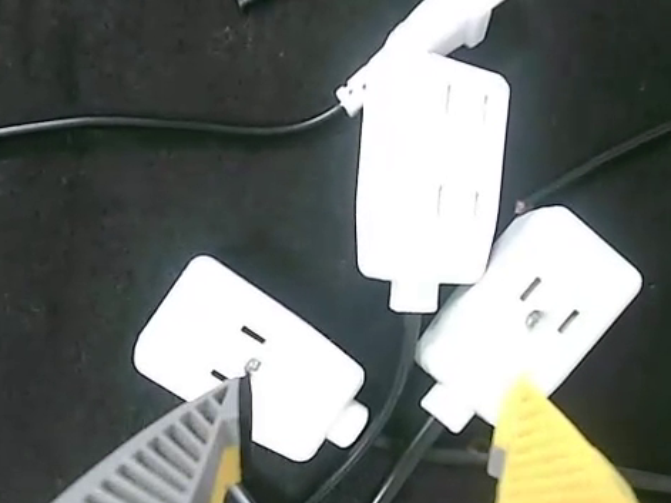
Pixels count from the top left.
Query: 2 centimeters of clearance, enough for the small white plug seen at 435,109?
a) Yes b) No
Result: b)
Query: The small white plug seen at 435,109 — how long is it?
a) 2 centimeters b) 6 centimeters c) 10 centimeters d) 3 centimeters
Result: b)
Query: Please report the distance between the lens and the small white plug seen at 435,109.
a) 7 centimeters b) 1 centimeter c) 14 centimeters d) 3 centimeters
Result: c)
